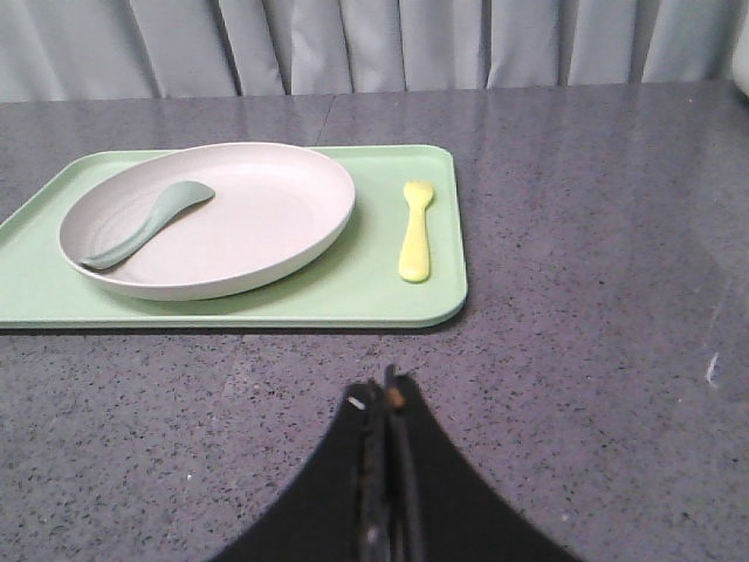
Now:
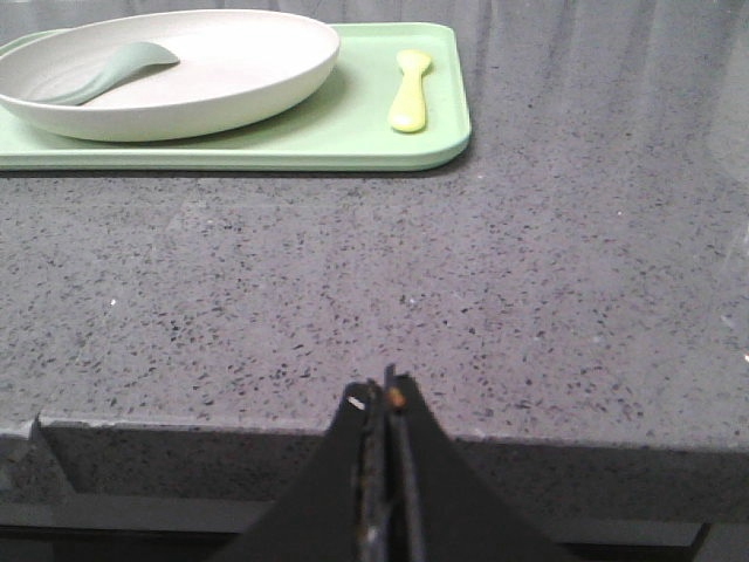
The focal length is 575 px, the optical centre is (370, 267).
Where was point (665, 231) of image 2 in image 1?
[624, 398]
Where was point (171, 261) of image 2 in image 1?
[229, 432]
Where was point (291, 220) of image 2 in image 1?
[322, 384]
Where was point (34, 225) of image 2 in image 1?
[114, 391]
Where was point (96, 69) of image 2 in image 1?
[143, 207]
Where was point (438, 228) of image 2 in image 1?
[441, 394]
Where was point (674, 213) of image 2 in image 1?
[633, 378]
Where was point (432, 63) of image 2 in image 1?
[434, 195]
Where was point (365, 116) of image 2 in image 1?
[378, 260]
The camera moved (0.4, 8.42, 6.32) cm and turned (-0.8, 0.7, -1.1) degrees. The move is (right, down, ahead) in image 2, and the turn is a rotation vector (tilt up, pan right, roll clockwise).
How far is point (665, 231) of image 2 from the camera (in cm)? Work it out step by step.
Same point in image 1: (624, 398)
Lens distortion: small
Corrected for the turn = (624, 398) rotated by (0.8, -0.7, 1.1) degrees = (612, 394)
Shift in y = 394 - 231 = 163 px
Pixels from centre = 394 - 267 = 127 px
Depth = (focal length * move down - pixels from centre * move ahead) / shift = (575 * 8.42 - 127 * 6.32) / 163 = (4841.5 - 802.64) / 163 = 4038.86 / 163 = 24.8 cm
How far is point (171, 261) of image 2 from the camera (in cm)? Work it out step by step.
Same point in image 1: (229, 432)
Lens distortion: small
Corrected for the turn = (229, 432) rotated by (0.8, -0.7, 1.1) degrees = (219, 421)
Shift in y = 421 - 261 = 160 px
Pixels from centre = 421 - 267 = 154 px
Depth = (focal length * move down - pixels from centre * move ahead) / shift = (575 * 8.42 - 154 * 6.32) / 160 = (4841.5 - 973.28) / 160 = 3868.22 / 160 = 24.2 cm
